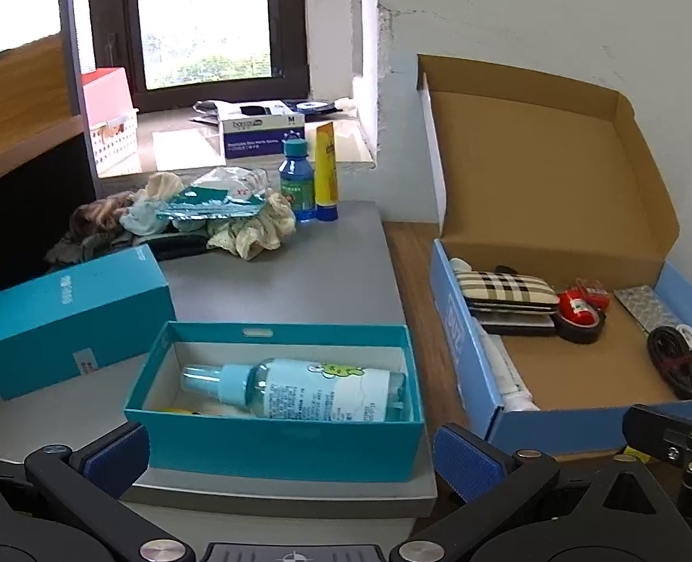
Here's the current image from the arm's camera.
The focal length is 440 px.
Q: How do the point at (x=542, y=81) and the point at (x=178, y=57) compare, which is closer to the camera?
A: That would be the point at (x=542, y=81).
Q: How much distance separates the camera from the point at (x=644, y=176) in millimetres?
A: Approximately 502mm.
Q: Of the two, the point at (x=111, y=38) and the point at (x=478, y=6), which one is farther back?
A: It would be the point at (x=111, y=38).
Q: What depth does the camera see the point at (x=359, y=356) at in millimetres?
A: Around 287mm.
Q: What's the depth of the point at (x=371, y=502) in this frame in millimetres?
A: Approximately 227mm.
Q: How far apart, point to point, are the point at (x=478, y=6) and the point at (x=178, y=57) in millimetres?
A: Roughly 1168mm in a straight line.
Q: How far is the point at (x=359, y=356) located from the point at (x=111, y=38) in millimetres?
A: 1524mm
